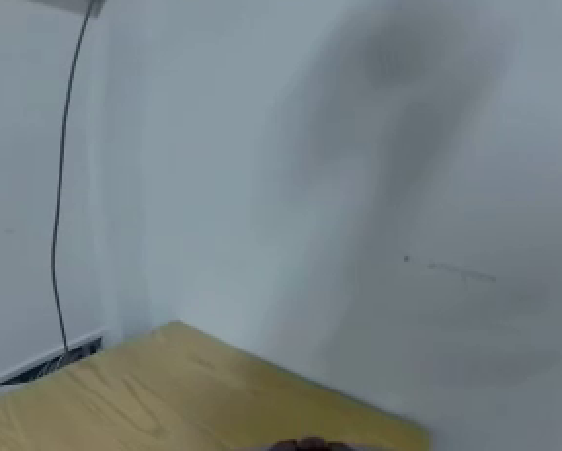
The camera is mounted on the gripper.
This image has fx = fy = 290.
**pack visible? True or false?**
false

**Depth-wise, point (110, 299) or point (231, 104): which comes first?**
point (231, 104)

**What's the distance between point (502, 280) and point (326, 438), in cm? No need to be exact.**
35

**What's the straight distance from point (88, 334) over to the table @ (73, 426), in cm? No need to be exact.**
38

